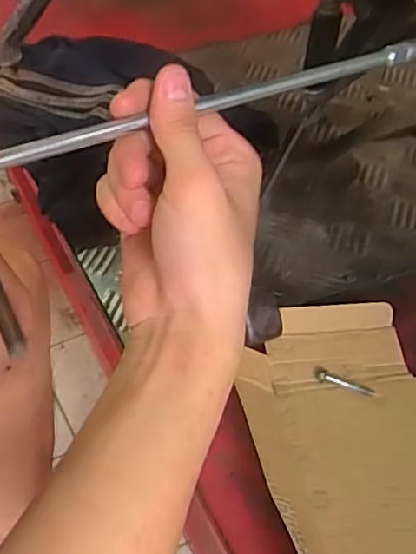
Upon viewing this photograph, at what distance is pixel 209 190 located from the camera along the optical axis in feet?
0.82

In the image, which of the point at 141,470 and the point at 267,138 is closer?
the point at 141,470

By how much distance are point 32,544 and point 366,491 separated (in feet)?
0.80

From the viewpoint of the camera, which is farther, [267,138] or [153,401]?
[267,138]

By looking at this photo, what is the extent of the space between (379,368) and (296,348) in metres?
0.06

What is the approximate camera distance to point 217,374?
25.5 centimetres

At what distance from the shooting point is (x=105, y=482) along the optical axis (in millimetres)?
232

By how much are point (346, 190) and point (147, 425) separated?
409 mm

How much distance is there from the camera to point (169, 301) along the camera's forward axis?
0.27 m

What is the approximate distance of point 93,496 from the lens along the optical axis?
229 millimetres

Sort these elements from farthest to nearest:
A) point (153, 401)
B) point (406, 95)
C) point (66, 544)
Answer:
point (406, 95)
point (153, 401)
point (66, 544)

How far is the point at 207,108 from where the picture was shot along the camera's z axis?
288mm

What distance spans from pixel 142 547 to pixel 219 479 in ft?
0.58

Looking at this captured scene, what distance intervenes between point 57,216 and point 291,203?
0.22 m

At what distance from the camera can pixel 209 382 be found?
0.25 m

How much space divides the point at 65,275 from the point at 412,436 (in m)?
0.72

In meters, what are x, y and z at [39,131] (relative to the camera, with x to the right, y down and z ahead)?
(-0.161, -0.138, 0.570)

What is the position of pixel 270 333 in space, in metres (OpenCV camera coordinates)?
(0.044, 0.041, 0.439)

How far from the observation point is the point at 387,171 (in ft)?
2.00

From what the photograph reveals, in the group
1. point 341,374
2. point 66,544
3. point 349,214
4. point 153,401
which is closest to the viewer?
point 66,544

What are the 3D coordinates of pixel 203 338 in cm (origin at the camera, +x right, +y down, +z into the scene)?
(-0.2, 2.6, 25.8)

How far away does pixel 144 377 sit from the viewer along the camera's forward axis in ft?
0.84

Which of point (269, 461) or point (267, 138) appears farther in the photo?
point (267, 138)
